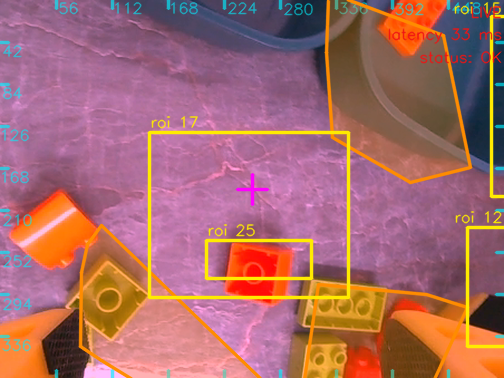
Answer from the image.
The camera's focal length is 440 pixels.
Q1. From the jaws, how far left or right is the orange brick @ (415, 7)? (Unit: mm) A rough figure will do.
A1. Right 127 mm.

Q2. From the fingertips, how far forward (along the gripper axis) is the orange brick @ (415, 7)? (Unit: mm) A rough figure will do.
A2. Roughly 260 mm.

